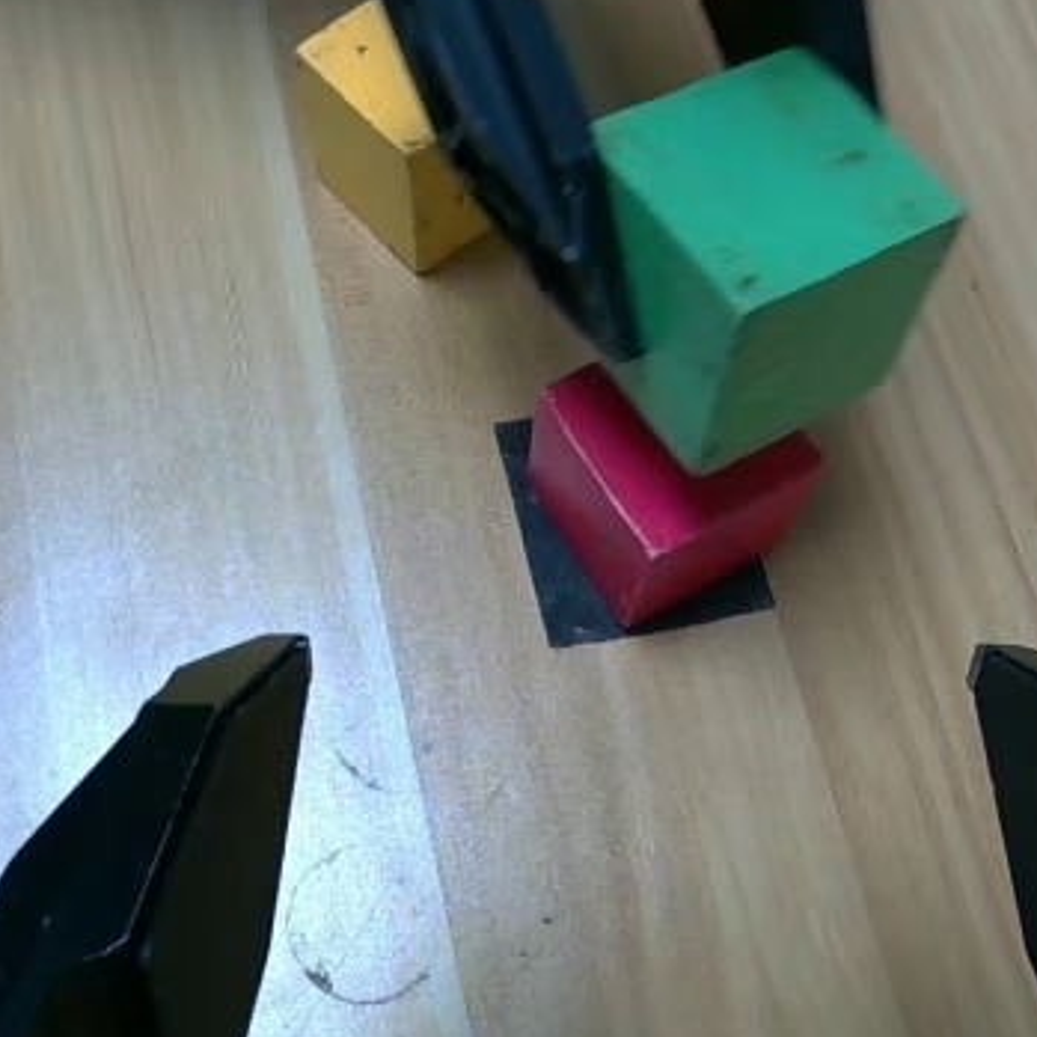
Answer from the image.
Comparing the red block at 655,533 and the green block at 785,236, the smaller distance from the camera belongs to the green block.
The z-distance from the camera to the yellow block at 384,164 is 9.5 inches.
For the green block at 785,236, the width is 1.8 inches.
